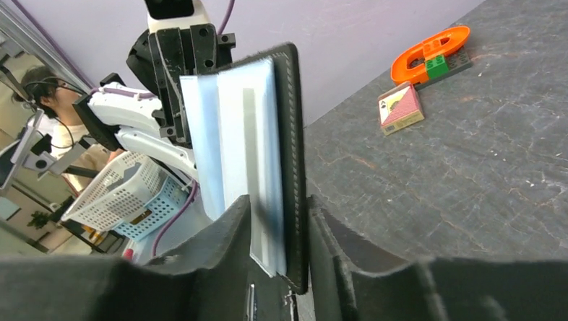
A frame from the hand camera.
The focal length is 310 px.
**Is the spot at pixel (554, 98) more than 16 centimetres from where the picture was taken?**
yes

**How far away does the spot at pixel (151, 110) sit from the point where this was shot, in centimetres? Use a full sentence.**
From the viewpoint of this photo, the spot at pixel (151, 110) is 45.2 centimetres away.

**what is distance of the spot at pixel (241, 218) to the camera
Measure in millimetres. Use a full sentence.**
The spot at pixel (241, 218) lies at roughly 111 millimetres from the camera.

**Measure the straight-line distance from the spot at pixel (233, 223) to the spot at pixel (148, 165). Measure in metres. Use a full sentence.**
The distance separating the spot at pixel (233, 223) and the spot at pixel (148, 165) is roughly 0.811 metres.

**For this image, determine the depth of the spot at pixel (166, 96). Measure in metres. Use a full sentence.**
The depth of the spot at pixel (166, 96) is 0.293 metres.

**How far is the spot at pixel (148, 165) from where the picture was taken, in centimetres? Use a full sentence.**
The spot at pixel (148, 165) lies at roughly 83.7 centimetres from the camera.

